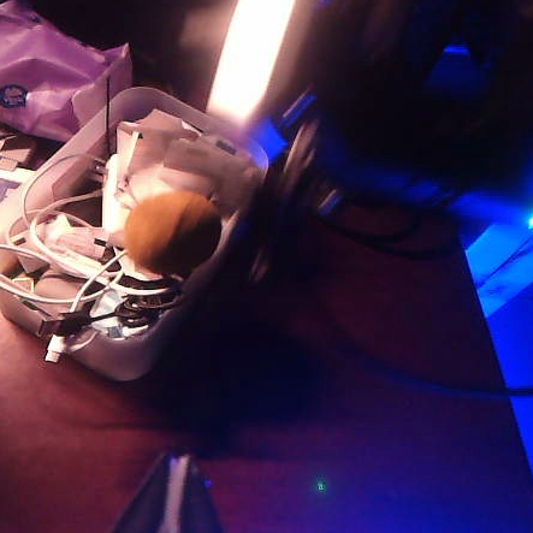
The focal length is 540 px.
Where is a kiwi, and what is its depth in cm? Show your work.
Location: (173, 230)
Edge pixels: (128, 217), (214, 246)
Size in the image = sqrt((214 - 128)^2 + (246 - 217)^2) = 91 px
Real size: about 6.4 cm
Depth = focal length * real size / size in the image = 540 * 6.4 / 91 = 38.0 cm
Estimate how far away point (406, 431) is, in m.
0.453
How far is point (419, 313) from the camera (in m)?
0.515
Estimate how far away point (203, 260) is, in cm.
39.7
